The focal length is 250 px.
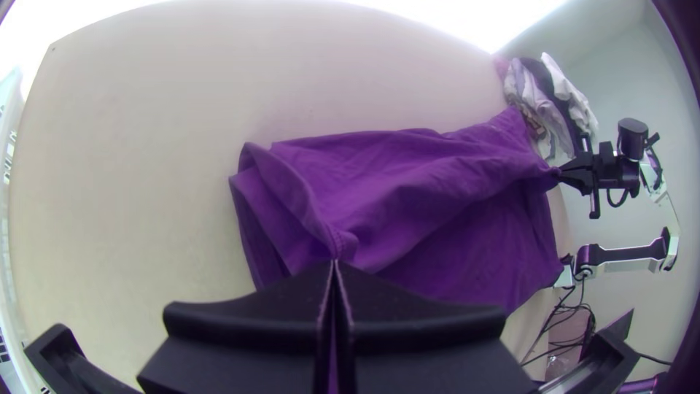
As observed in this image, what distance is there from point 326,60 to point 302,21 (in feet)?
0.285

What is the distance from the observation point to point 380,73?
1.058 feet

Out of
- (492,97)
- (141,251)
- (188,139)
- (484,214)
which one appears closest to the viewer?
(141,251)

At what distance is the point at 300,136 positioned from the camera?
0.248m

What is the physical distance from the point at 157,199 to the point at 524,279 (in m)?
0.493

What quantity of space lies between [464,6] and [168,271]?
1030mm

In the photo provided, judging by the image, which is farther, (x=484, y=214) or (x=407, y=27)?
(x=407, y=27)

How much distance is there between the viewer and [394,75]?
1.096 feet

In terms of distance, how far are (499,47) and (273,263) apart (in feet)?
4.234

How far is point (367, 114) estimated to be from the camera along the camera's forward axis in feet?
0.953

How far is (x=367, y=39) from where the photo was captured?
13.31 inches

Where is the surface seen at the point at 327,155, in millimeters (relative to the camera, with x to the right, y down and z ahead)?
(-4, -45, 241)

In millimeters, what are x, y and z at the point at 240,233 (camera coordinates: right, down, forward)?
(-76, 27, 199)

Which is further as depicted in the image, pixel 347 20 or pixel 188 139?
pixel 347 20

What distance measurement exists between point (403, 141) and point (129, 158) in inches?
11.16

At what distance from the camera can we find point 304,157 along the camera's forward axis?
0.231m

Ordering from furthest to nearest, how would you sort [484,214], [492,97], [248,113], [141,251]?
[492,97]
[484,214]
[248,113]
[141,251]

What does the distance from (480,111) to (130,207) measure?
56.6 cm

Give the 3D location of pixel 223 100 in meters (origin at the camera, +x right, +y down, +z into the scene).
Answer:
(-0.111, -0.103, 0.225)

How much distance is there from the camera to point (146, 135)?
0.185 m

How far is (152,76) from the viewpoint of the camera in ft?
0.646

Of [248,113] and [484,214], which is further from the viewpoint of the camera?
[484,214]

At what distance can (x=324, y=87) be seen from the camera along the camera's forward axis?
276 millimetres
